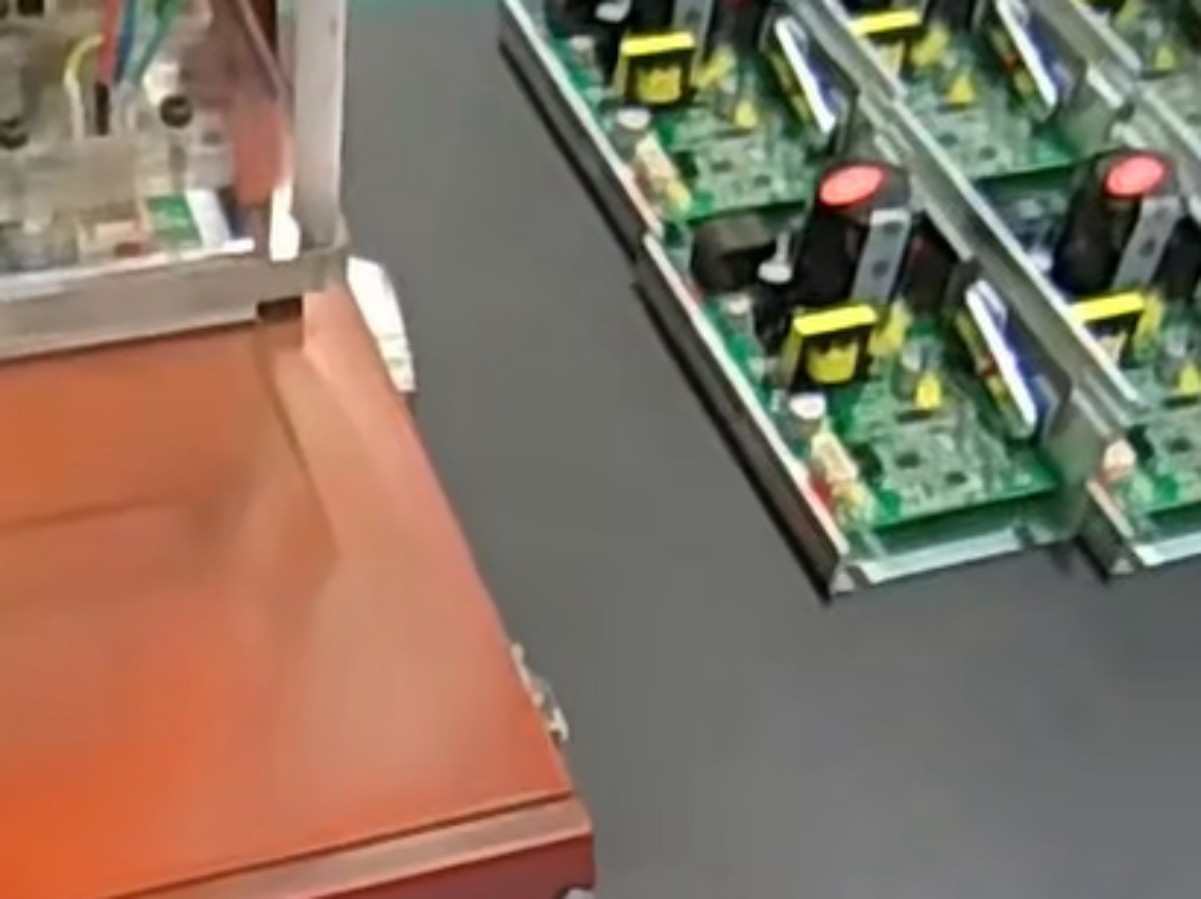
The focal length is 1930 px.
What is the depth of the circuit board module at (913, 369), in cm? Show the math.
Edge pixels: (825, 162), (1056, 541)
Real span ≈ 12.1 cm
Apparent span = sqrt((1056 - 825)^2 + (541 - 162)^2) = 444 px
Distance from the camera = focal length * real span / apparent span = 1930 * 12.1 / 444 = 52.6 cm
